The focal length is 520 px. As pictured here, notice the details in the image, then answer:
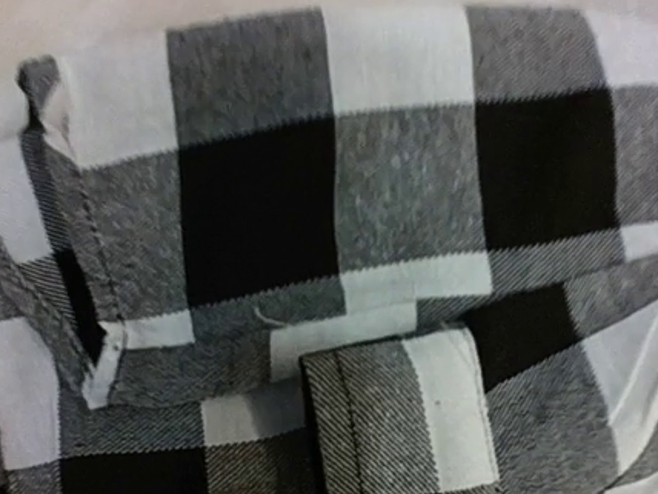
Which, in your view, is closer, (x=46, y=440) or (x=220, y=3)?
(x=46, y=440)

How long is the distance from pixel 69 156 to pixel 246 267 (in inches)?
2.06

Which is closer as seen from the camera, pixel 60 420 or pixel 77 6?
pixel 60 420

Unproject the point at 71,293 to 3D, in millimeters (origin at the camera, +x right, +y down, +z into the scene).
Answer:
(-64, 11, 119)

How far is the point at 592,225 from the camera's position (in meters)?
0.131

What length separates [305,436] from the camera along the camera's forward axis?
11.7 centimetres

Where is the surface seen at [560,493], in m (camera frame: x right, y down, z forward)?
(0.062, 0.066, 0.120)

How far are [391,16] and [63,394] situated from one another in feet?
0.424

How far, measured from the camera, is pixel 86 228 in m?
0.118

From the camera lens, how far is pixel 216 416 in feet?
0.393

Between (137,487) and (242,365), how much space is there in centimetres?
4.1

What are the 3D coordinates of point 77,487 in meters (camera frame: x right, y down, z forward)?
(-0.065, 0.060, 0.113)

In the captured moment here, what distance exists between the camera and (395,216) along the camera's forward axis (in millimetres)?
128

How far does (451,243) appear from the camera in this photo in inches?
5.11

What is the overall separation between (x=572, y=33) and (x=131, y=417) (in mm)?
159

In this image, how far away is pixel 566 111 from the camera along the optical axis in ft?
0.429

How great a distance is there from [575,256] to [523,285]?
18mm

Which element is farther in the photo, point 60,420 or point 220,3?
point 220,3

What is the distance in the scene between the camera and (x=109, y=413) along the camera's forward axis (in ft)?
0.386

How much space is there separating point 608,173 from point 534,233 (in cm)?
2.9

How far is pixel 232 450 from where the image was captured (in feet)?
0.387
